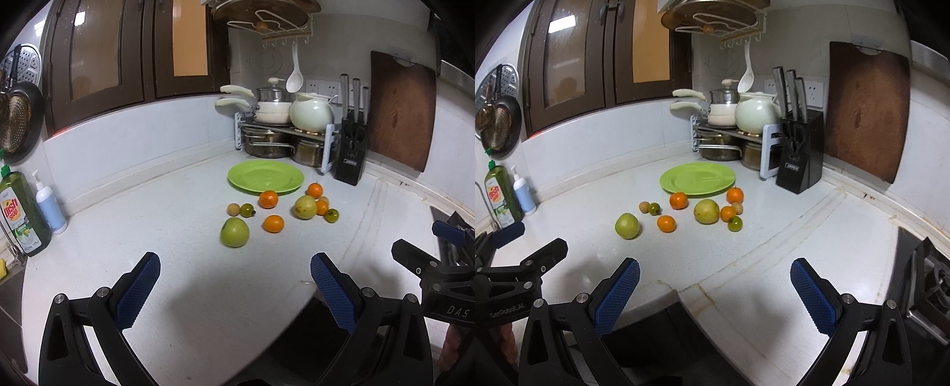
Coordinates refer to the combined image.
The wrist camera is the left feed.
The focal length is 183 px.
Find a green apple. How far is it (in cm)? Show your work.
Location: (234, 231)
Endpoints: (229, 246), (241, 219)
Size in the image = sqrt((241 - 229)**2 + (246 - 219)**2) = 30 px
Real size ~ 5.0 cm
Distance from the camera = focal length * real size / size in the image = 183 * 5.0 / 30 = 30.5 cm
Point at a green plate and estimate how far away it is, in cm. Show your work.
Location: (265, 176)
Endpoints: (227, 174), (303, 179)
Size in the image = sqrt((303 - 227)**2 + (179 - 174)**2) = 76 px
Real size ~ 22.0 cm
Distance from the camera = focal length * real size / size in the image = 183 * 22.0 / 76 = 53.0 cm
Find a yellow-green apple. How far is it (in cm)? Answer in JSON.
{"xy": [306, 207], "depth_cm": 34.3}
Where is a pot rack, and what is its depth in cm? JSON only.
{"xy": [285, 130], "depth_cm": 56.7}
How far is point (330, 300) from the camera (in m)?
0.075
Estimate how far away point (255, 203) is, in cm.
42.4
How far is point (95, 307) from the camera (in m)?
0.049
